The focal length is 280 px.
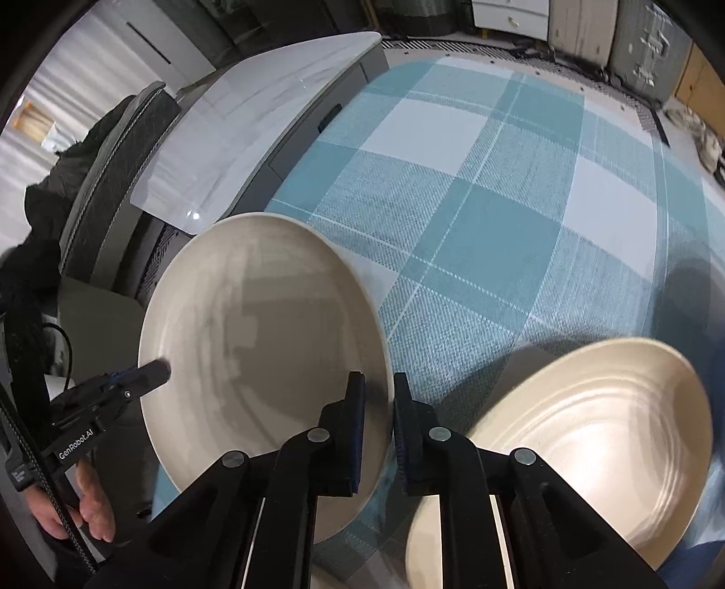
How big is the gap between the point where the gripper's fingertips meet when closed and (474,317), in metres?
0.060

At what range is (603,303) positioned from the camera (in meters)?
0.116

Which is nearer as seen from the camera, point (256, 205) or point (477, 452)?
point (477, 452)

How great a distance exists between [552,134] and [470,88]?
82 mm

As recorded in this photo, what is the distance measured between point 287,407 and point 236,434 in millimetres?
48

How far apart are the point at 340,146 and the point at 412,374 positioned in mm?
171

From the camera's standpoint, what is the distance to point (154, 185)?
0.448 metres

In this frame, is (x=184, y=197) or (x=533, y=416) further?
(x=184, y=197)

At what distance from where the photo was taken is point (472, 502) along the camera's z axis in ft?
0.165

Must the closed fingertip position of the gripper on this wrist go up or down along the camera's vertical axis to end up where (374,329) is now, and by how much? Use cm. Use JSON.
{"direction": "up", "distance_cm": 3.0}

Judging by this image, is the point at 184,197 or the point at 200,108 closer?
the point at 184,197

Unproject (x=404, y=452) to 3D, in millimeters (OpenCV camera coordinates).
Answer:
(9, 41, 75)

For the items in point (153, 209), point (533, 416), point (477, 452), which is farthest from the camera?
point (153, 209)

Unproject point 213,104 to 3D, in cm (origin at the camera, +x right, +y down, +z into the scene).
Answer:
(-41.5, -53.6, 46.7)

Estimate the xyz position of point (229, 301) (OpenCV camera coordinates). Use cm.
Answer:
(-9.3, -0.8, 15.9)

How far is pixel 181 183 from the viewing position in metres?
0.399

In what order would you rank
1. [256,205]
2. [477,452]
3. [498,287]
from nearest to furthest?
[477,452], [498,287], [256,205]

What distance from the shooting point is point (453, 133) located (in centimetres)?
16.2

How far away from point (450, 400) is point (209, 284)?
16.3cm

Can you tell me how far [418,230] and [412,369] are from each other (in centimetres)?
7.8

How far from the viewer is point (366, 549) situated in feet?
0.399

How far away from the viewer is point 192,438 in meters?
0.149

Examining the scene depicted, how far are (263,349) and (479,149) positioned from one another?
0.615 feet

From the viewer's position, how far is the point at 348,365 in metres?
0.135

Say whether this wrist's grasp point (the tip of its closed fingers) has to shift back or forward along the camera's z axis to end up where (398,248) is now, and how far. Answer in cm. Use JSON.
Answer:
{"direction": "forward", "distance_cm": 2.5}

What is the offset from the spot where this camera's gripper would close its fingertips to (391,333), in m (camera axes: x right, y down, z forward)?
(0.007, -0.026, 0.016)

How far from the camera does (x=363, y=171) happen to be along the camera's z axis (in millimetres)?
173
